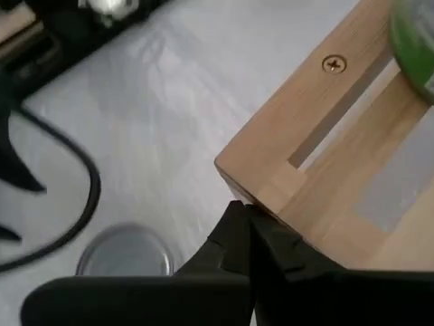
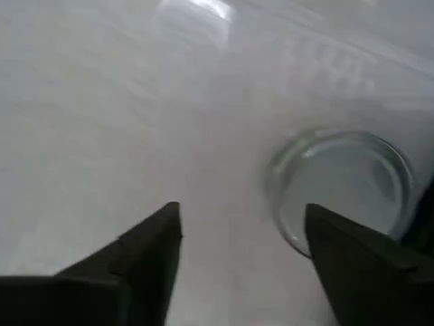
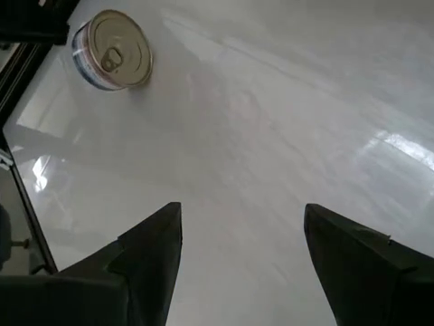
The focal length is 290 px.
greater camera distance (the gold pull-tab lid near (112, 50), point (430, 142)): The gold pull-tab lid near (112, 50)
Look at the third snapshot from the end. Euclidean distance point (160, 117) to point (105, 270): 6.4 in
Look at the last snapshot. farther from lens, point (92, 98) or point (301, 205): Point (92, 98)
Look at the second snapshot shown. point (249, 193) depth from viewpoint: 8.4 in
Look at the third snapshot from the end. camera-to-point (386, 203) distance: 9.6 in
